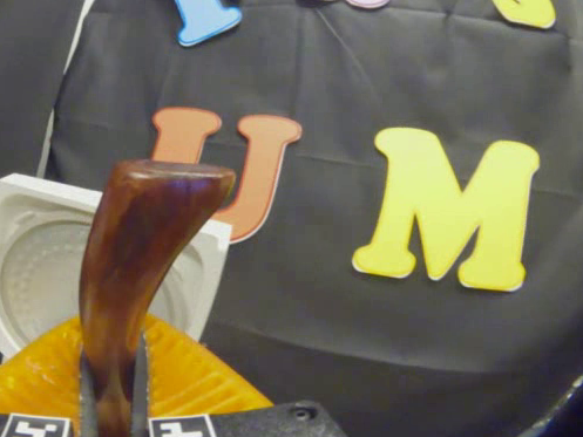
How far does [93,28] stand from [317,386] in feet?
3.63

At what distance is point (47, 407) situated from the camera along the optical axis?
71 millimetres

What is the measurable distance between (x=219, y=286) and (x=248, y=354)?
0.541 feet

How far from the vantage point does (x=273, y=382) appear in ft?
2.24

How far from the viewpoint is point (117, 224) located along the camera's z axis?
8.2 cm

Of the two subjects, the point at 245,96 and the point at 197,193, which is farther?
the point at 245,96

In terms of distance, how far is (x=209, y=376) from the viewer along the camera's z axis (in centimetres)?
10.3

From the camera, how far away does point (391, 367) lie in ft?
2.15

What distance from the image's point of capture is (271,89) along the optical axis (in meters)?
0.74

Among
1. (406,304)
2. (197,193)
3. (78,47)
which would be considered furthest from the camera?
(78,47)

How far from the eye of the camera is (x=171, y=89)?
29.11 inches

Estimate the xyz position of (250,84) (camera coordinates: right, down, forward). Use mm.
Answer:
(-71, -311, 743)

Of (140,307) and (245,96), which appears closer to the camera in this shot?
(140,307)

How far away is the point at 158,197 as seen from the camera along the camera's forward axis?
84 mm

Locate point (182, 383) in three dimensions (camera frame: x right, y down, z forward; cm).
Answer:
(-2.5, 5.4, 9.6)

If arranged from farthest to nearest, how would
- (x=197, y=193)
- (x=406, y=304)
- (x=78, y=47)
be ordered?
(x=78, y=47) > (x=406, y=304) > (x=197, y=193)

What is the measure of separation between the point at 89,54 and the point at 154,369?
95.2 cm

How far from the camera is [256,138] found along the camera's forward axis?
72.8 centimetres

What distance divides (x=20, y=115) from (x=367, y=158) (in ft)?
2.75

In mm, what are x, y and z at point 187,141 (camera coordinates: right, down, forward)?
(-210, -179, 729)

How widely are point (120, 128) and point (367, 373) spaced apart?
0.78 metres

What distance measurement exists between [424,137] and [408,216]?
0.17m

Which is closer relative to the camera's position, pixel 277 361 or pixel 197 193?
pixel 197 193
